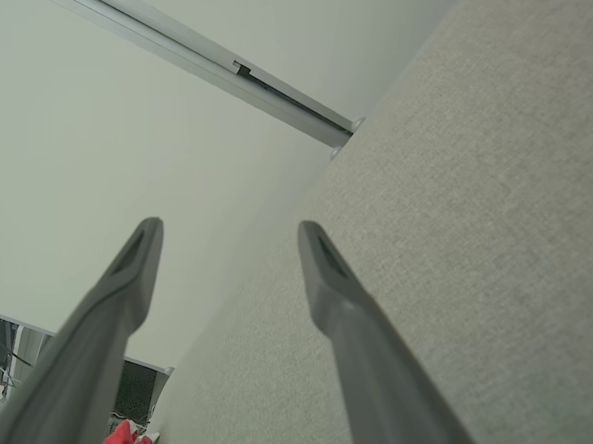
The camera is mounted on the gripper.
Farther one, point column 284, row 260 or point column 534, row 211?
point column 284, row 260
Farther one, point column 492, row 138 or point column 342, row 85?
point column 342, row 85
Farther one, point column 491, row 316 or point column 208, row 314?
point column 208, row 314
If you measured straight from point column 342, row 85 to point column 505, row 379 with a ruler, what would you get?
about 57.2 centimeters
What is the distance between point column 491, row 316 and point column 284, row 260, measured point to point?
about 24.5 centimeters
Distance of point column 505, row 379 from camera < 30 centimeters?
yes
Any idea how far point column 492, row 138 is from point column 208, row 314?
about 92.6 centimeters
